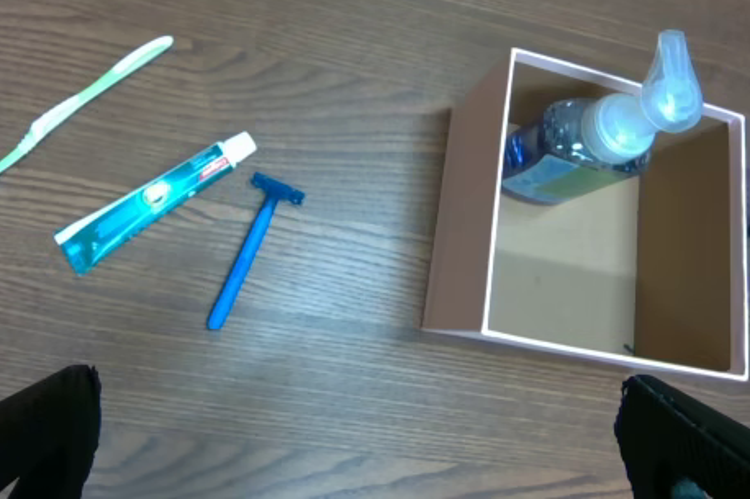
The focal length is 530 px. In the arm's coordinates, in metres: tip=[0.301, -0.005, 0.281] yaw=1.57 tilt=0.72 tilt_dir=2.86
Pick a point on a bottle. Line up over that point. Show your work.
Bottle: pixel (580, 149)
Where the gripper would land: (260, 346)
Offset right in the picture ≈ 0.189 m
Offset up in the picture ≈ 0.125 m
Picture right, in the arm's axes = (cos(yaw), sin(yaw)) = (cos(1.57), sin(1.57)) = (0.001, 1.000)
Picture up, in the arm's axes = (-sin(yaw), cos(yaw)) = (-1.000, 0.001)
Move = offset right × picture right + offset up × picture up = 0.189 × (0.001, 1.000) + 0.125 × (-1.000, 0.001) = (-0.125, 0.189) m
New position = tip + move = (0.301, -0.005) + (-0.125, 0.189) = (0.176, 0.184) m
Length of the move = √((-0.125)² + 0.189²) = 0.227 m
Lined up before the move (within 0.02 m)? 0.227 ≥ 0.02, so no
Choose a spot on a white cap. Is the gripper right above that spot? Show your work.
White cap: pixel (238, 146)
Where the gripper would land: (260, 346)
Offset right in the picture ≈ -0.023 m
Offset up in the picture ≈ 0.138 m
Picture right, in the arm's axes = (cos(yaw), sin(yaw)) = (cos(1.57), sin(1.57)) = (0.001, 1.000)
Picture up, in the arm's axes = (-sin(yaw), cos(yaw)) = (-1.000, 0.001)
Move = offset right × picture right + offset up × picture up = -0.023 × (0.001, 1.000) + 0.138 × (-1.000, 0.001) = (-0.138, -0.023) m
New position = tip + move = (0.301, -0.005) + (-0.138, -0.023) = (0.163, -0.028) m
Length of the move = √((-0.138)² + (-0.023)²) = 0.140 m
Lined up (within 0.02 m)? 0.140 ≥ 0.02, so no
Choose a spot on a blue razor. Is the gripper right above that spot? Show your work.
Blue razor: pixel (279, 190)
Where the gripper would land: (260, 346)
Offset right in the picture ≈ 0.008 m
Offset up in the picture ≈ 0.110 m
Picture right, in the arm's axes = (cos(yaw), sin(yaw)) = (cos(1.57), sin(1.57)) = (0.001, 1.000)
Picture up, in the arm's axes = (-sin(yaw), cos(yaw)) = (-1.000, 0.001)
Move = offset right × picture right + offset up × picture up = 0.008 × (0.001, 1.000) + 0.110 × (-1.000, 0.001) = (-0.110, 0.008) m
New position = tip + move = (0.301, -0.005) + (-0.110, 0.008) = (0.191, 0.003) m
Length of the move = √((-0.110)² + 0.008²) = 0.110 m
Lined up (within 0.02 m)? 0.110 ≥ 0.02, so no
